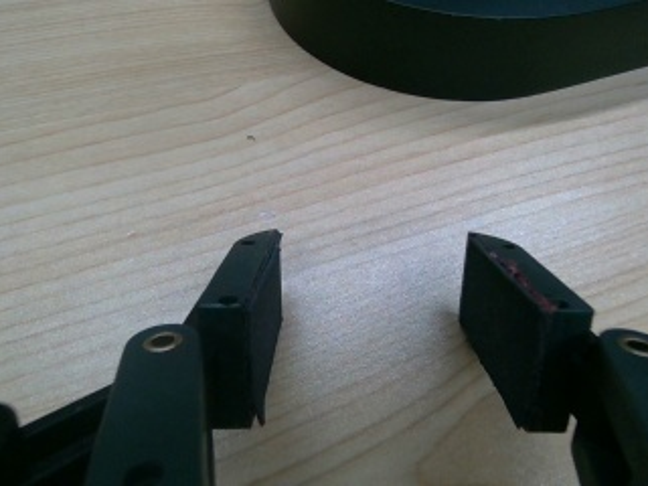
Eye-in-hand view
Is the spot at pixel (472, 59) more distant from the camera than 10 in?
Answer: nope
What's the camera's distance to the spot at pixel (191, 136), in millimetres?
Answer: 140 mm or so.
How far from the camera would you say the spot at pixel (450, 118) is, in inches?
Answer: It's about 6 in away.
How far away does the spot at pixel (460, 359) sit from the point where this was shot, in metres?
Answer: Approximately 0.10 m.
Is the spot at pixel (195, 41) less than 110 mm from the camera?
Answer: nope
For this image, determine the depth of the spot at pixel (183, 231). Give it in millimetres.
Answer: It's 122 mm away.
